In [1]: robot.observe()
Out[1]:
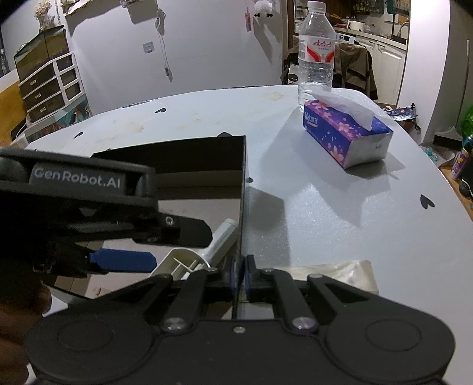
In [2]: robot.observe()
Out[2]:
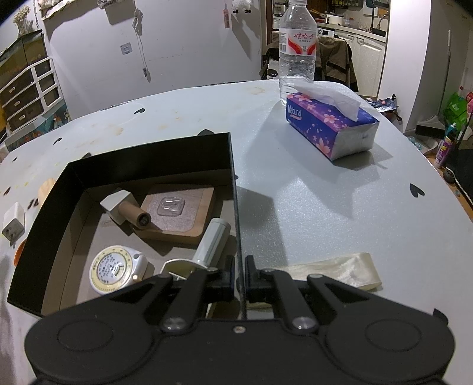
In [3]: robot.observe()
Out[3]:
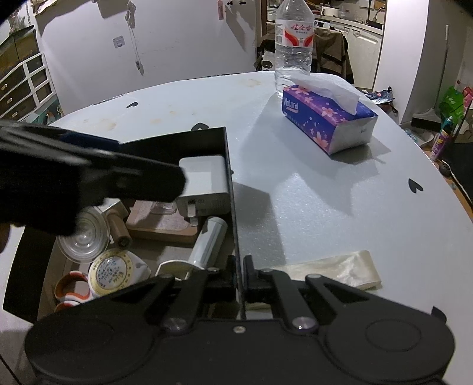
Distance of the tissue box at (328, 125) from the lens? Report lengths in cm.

23.5

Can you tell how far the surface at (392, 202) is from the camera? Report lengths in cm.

21.2

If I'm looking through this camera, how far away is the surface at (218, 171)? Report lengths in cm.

18.9

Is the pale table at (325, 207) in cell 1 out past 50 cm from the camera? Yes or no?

No

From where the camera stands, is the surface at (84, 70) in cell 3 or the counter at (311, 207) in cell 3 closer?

counter at (311, 207) in cell 3

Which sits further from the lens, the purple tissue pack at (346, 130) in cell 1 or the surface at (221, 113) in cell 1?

surface at (221, 113) in cell 1

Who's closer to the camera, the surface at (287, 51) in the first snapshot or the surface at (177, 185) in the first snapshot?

surface at (177, 185) in the first snapshot

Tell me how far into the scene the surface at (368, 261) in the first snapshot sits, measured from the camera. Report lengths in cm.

17.4

